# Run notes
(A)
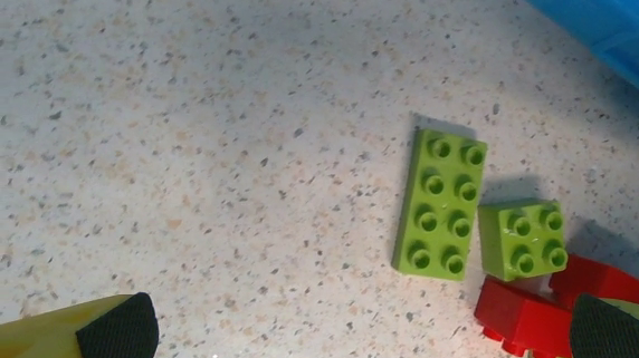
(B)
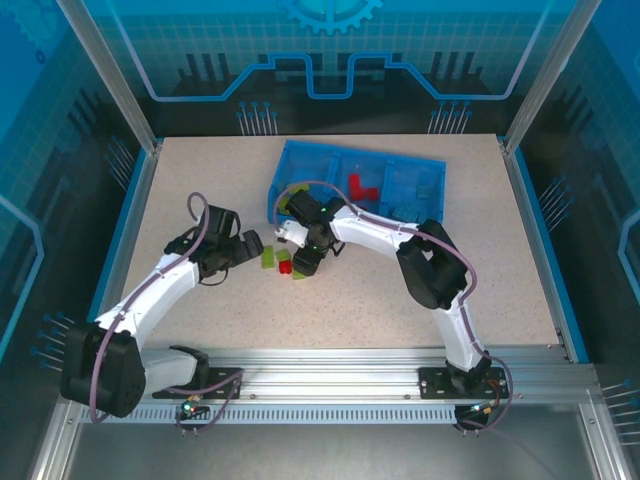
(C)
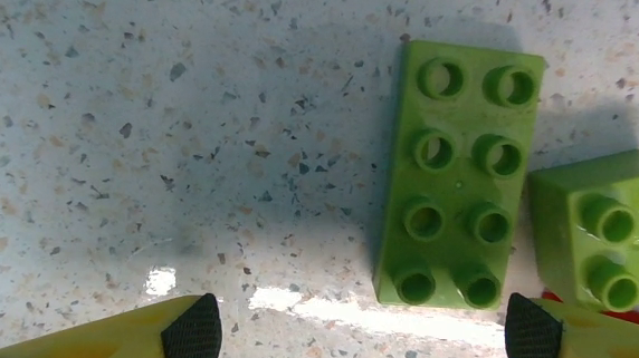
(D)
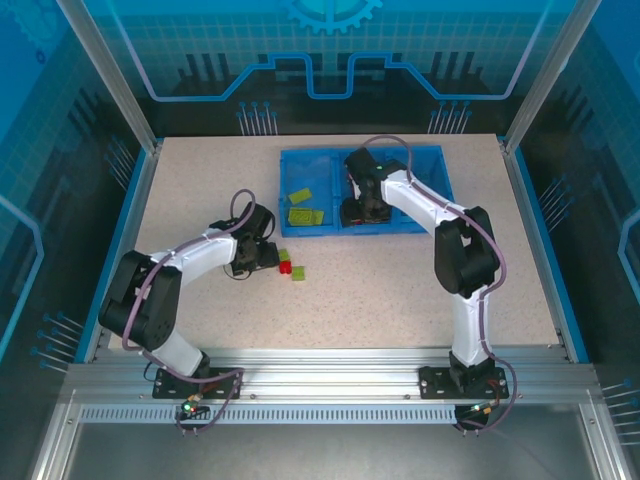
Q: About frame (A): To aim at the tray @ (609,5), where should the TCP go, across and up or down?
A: Right 0.093 metres / up 0.051 metres
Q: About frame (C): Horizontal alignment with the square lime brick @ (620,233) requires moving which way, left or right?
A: Right
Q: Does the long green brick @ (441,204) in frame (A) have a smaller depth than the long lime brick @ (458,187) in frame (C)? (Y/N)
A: N
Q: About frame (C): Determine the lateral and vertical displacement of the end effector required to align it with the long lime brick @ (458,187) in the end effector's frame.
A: Right 0.022 metres / up 0.021 metres
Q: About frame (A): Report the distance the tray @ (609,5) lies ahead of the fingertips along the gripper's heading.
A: 0.108 metres
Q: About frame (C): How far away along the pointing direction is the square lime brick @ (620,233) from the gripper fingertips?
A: 0.011 metres
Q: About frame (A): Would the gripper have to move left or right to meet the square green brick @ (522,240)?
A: Right
